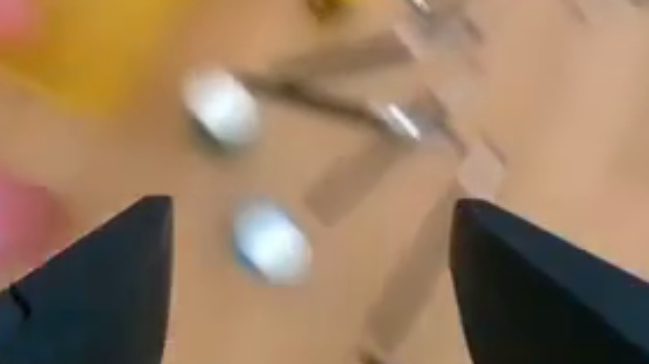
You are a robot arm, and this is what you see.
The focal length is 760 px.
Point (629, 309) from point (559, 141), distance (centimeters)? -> 43.6 centimeters
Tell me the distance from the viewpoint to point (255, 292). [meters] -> 0.454 meters
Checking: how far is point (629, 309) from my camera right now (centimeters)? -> 7.7 centimeters
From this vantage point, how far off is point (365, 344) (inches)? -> 18.3 inches
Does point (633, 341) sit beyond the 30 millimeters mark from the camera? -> Yes
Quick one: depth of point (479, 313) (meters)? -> 0.101 meters
